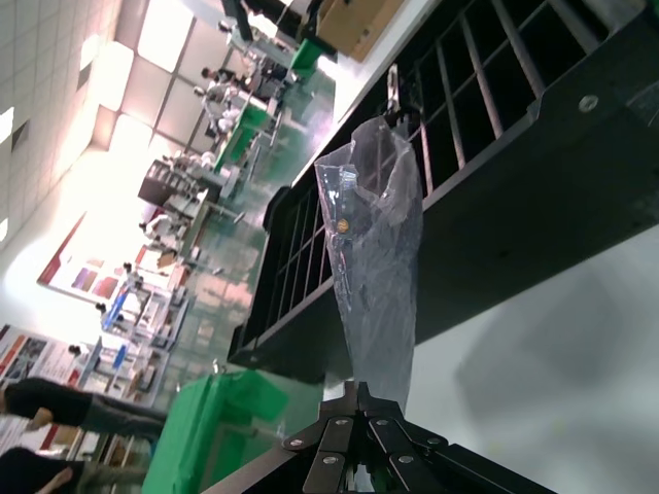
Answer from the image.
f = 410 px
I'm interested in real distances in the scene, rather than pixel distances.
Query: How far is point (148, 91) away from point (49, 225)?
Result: They're about 124.4in apart.
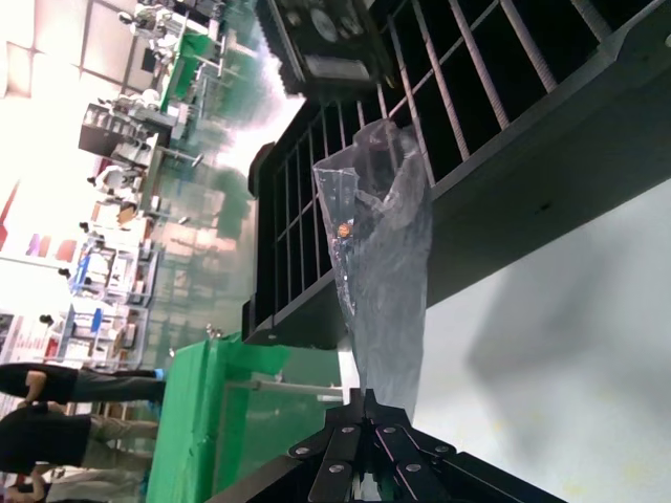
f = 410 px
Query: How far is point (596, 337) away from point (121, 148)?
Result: They're about 233.3in apart.
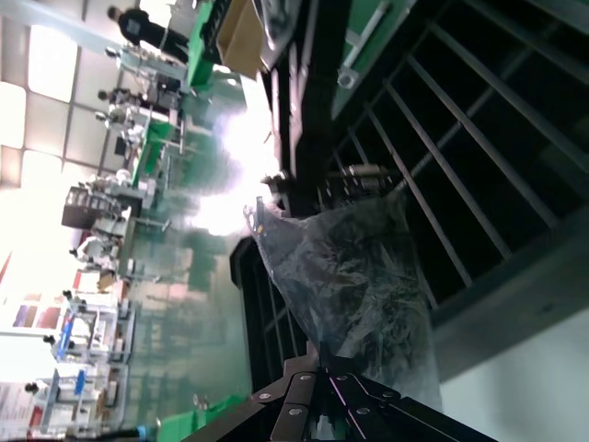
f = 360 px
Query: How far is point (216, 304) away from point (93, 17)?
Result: They're about 236.1in apart.
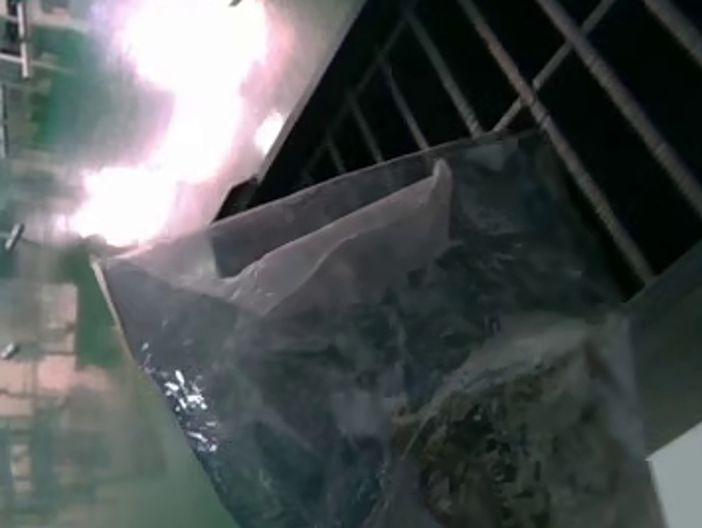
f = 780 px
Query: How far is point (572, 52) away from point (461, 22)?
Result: They're about 4.4in apart.
